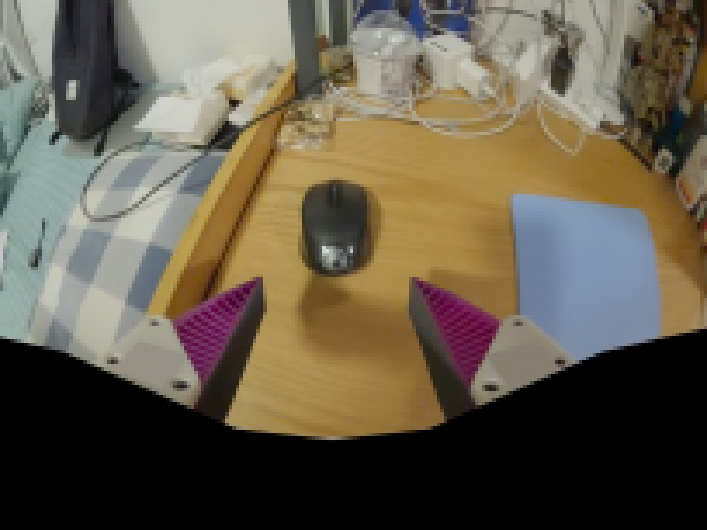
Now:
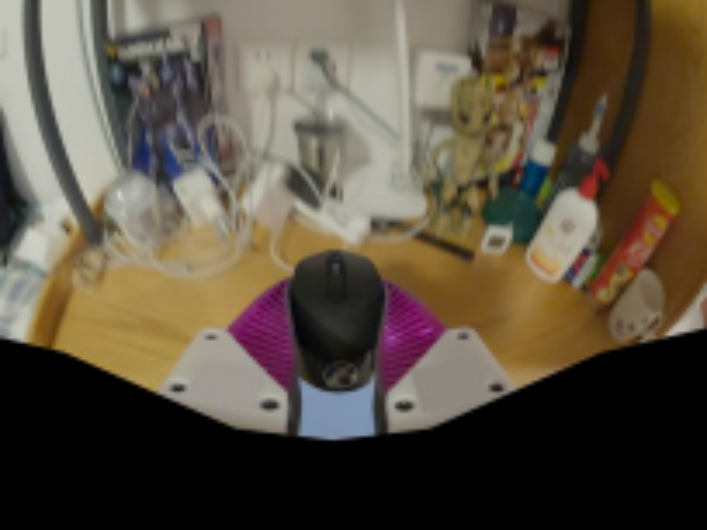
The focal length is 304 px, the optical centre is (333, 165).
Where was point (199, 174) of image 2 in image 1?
[453, 37]
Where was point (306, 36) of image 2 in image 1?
out of view
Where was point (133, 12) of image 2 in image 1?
out of view
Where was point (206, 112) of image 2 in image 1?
out of view
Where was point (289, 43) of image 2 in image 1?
out of view
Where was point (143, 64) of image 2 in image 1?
out of view
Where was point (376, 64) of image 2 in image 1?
out of view
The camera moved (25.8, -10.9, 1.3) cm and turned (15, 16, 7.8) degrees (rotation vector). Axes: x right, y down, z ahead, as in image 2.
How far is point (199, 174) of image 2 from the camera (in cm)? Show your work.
Match in image 1: (453, 37)
Lens distortion: too large to triangulate
Depth by eye ≈ 46.8 cm
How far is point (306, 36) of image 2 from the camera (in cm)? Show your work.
Match in image 1: out of view, so can't triangulate
Depth by eye ≈ 45.4 cm
